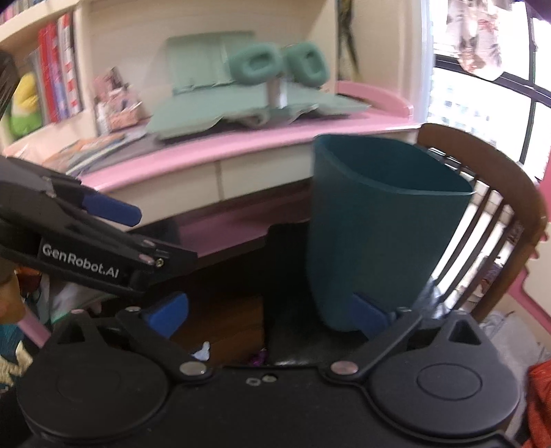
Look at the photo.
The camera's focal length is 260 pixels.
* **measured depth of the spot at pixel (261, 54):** 12.5 inches
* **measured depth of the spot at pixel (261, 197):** 45.3 inches
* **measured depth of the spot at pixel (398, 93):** 26.9 inches
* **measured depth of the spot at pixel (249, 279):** 44.5 inches
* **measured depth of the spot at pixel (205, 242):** 37.7 inches
